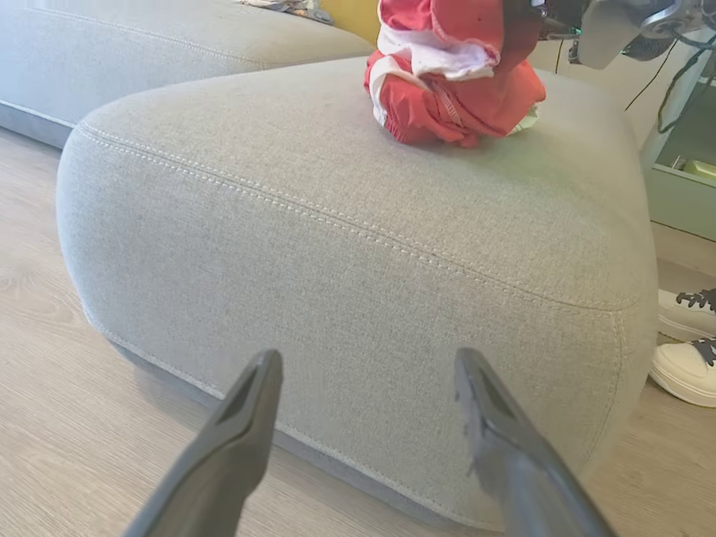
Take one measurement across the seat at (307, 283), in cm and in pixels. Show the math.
Real size ~ 54.7 cm
Edges: (66, 265), (658, 311)
Size in the image = sqrt((658 - 66)**2 + (311 - 265)**2) = 594 px
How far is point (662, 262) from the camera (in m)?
1.201
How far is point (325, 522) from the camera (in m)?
0.482
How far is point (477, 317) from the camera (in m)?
0.295
